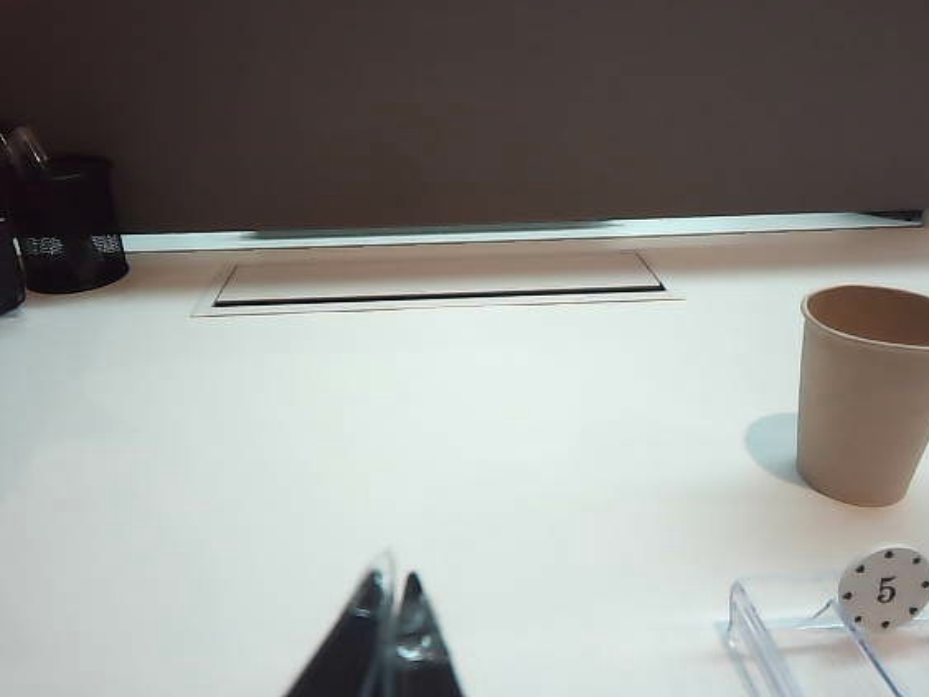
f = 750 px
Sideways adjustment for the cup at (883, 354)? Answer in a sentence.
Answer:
The lateral shift required before the jaws line up with the cup at (883, 354) is 187 millimetres to the right.
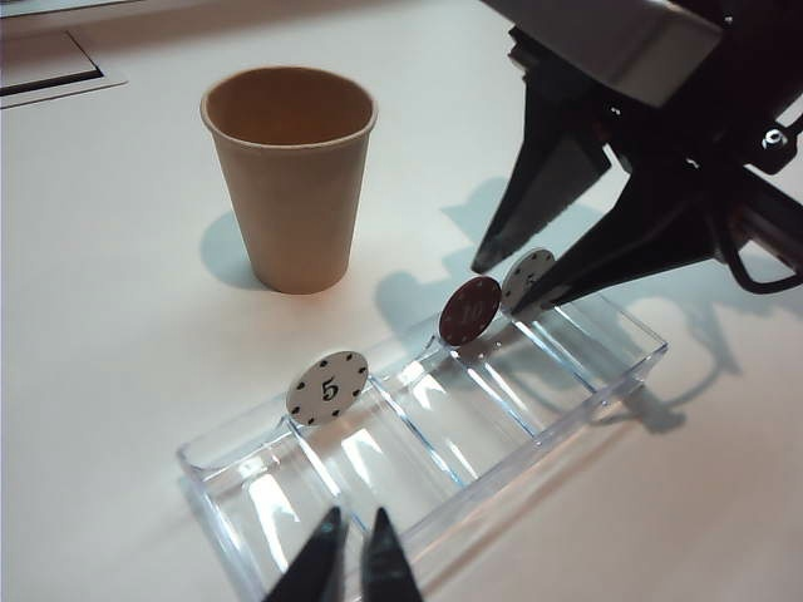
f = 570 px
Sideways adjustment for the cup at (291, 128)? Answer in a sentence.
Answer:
The lateral shift required before the jaws line up with the cup at (291, 128) is 53 millimetres to the left.
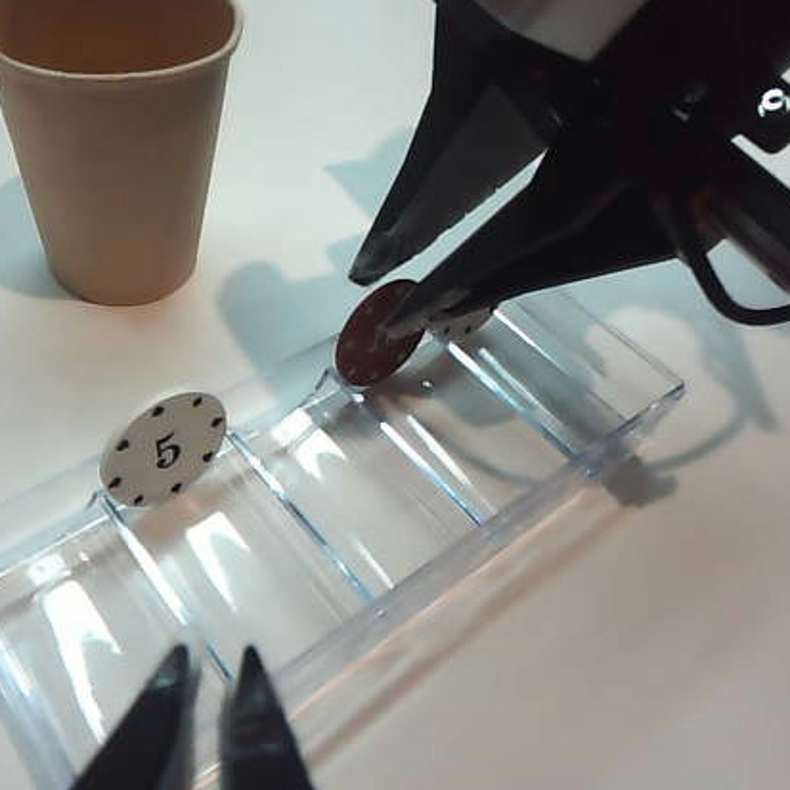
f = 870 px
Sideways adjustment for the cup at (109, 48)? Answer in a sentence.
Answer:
The lateral shift required before the jaws line up with the cup at (109, 48) is 54 millimetres to the left.
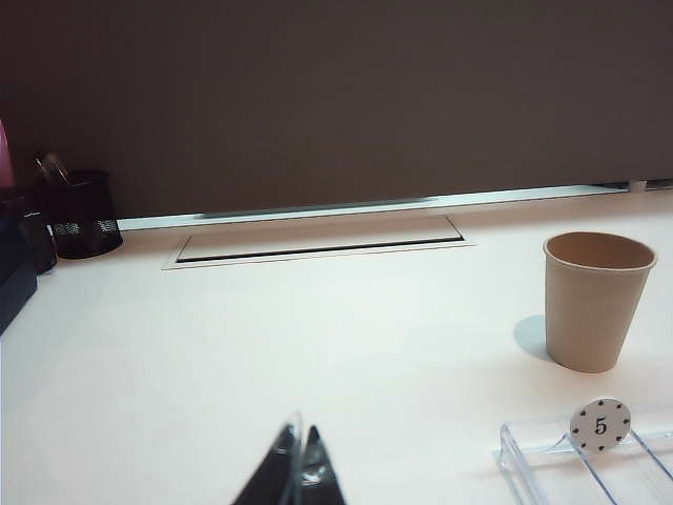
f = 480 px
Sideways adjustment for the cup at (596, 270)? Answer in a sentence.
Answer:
The lateral shift required before the jaws line up with the cup at (596, 270) is 175 millimetres to the right.
